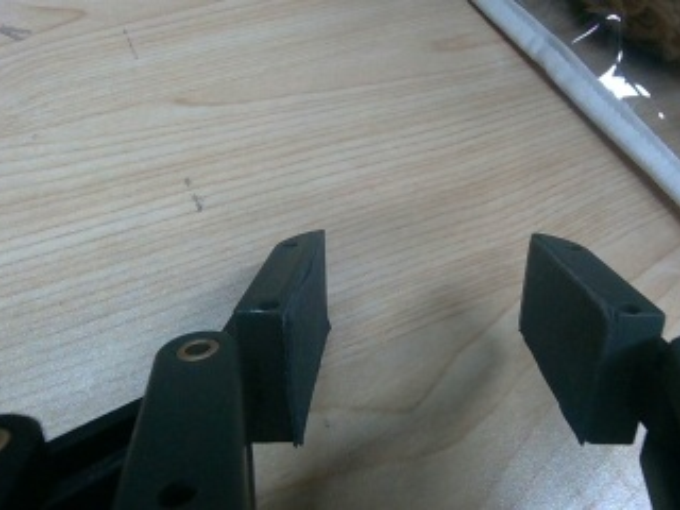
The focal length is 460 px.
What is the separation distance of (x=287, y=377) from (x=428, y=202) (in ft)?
0.244

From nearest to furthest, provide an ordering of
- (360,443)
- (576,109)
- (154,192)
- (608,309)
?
(608,309) < (360,443) < (154,192) < (576,109)

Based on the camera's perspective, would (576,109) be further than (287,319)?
Yes

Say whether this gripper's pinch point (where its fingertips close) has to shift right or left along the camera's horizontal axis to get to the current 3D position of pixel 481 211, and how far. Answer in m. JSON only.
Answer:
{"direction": "right", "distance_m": 0.020}

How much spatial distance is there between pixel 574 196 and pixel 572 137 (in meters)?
0.025

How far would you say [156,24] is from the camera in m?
0.159

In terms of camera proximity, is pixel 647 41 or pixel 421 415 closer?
pixel 421 415

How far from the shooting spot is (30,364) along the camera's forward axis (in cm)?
10.3

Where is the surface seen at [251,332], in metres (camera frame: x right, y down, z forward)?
(-0.013, 0.012, 0.071)

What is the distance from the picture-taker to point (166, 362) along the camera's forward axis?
6.7 centimetres

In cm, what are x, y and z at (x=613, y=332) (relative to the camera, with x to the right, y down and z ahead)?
(3.9, 1.1, 6.2)

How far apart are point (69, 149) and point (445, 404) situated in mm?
119

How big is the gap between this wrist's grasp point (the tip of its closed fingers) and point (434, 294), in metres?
0.007

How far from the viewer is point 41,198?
12.3cm

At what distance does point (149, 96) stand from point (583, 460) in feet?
0.497

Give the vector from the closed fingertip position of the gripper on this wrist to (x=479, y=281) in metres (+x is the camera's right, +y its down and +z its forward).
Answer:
(0.015, 0.000, 0.007)

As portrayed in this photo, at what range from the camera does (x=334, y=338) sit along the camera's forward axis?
10.9 cm

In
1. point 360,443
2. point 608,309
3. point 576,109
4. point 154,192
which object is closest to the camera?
point 608,309

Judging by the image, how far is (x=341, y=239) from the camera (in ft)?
0.401

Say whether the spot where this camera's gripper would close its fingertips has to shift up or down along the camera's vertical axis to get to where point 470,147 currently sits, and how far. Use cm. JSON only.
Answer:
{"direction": "up", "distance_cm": 4.0}

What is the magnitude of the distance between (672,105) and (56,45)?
21.0cm

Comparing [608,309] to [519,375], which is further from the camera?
[519,375]

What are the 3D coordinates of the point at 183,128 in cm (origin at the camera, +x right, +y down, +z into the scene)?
(-4.5, -3.7, 13.7)

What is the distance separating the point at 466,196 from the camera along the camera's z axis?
0.131 metres

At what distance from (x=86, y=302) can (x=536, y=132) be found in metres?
0.138

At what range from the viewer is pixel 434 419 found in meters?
0.101

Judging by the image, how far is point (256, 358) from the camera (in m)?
0.072
